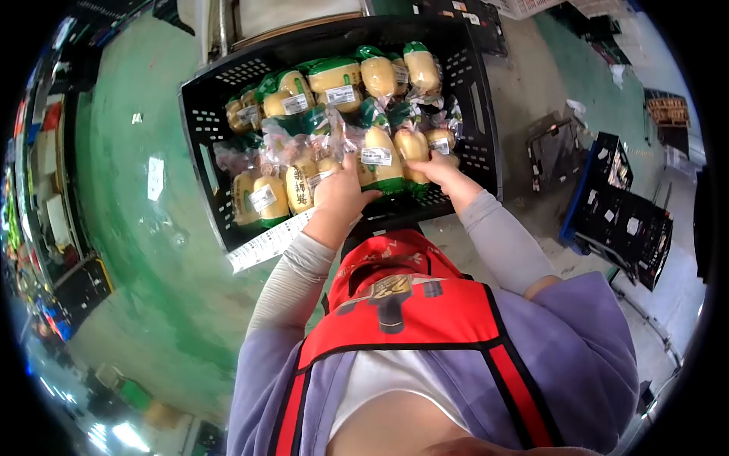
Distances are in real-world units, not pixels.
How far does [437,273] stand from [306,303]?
0.28 m

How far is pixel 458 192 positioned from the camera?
375 mm

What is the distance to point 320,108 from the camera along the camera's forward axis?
428mm

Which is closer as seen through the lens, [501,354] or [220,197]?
[501,354]

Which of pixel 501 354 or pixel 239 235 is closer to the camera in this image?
pixel 501 354

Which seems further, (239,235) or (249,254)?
(239,235)

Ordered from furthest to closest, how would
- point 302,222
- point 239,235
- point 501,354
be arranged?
point 239,235 → point 302,222 → point 501,354

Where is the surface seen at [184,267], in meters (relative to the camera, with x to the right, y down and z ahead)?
(-1.184, 0.296, 1.288)

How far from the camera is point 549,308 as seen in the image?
0.549 ft

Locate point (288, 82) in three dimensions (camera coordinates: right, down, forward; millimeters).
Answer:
(-145, -311, 431)

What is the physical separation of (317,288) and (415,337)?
0.628 feet

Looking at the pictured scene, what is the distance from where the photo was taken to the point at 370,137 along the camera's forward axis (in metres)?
0.46

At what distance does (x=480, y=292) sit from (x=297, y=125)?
1.486 ft

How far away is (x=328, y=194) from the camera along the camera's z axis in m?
0.37

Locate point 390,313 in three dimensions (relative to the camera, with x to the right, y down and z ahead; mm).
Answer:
(37, 94, 232)

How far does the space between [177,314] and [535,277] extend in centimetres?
210.9

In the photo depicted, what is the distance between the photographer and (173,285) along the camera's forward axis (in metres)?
1.30

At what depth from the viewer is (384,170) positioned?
1.465ft

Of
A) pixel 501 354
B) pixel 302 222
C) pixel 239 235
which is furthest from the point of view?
pixel 239 235

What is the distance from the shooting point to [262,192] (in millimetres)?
458

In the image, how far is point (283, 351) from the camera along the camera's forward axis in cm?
25.5

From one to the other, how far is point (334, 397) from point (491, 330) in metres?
0.16

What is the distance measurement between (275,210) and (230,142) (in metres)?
0.21
